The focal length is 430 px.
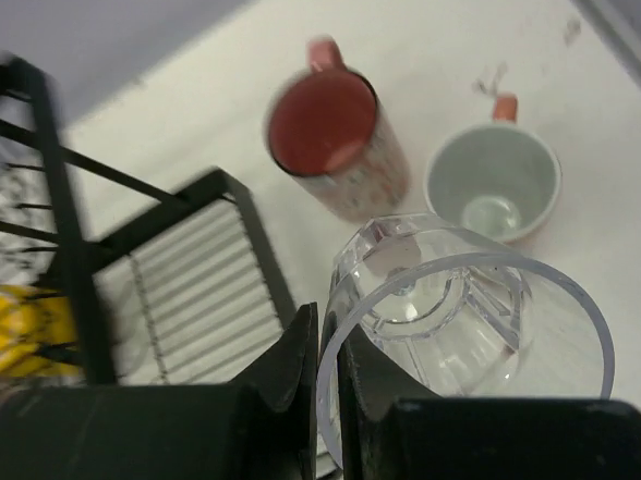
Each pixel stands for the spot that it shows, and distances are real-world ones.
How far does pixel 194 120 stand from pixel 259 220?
0.594 feet

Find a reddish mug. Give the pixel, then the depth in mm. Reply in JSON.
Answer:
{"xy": [334, 132], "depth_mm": 335}

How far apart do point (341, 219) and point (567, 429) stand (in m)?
0.378

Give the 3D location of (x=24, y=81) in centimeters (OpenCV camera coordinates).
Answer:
(-15.0, -8.1, 22.2)

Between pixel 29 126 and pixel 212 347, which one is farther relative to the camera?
pixel 212 347

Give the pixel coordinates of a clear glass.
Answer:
[463,323]

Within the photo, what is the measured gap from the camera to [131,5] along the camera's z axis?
0.509 m

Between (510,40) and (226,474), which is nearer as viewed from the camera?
(226,474)

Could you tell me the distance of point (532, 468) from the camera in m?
0.029

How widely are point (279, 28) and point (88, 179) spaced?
0.301m

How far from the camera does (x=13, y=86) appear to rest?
0.762ft

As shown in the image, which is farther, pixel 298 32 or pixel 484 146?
pixel 298 32

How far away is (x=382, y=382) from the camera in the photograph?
0.081 m

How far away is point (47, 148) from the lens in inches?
8.15

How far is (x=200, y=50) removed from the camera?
53.3cm

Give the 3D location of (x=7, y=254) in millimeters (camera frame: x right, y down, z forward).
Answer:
(-418, 19, 576)

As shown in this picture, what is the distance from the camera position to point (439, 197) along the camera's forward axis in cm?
29.4

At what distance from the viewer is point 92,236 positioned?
1.713 feet

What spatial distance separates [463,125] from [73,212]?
1.051 ft

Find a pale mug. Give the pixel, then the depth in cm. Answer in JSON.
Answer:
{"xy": [491, 187], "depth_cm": 33.3}
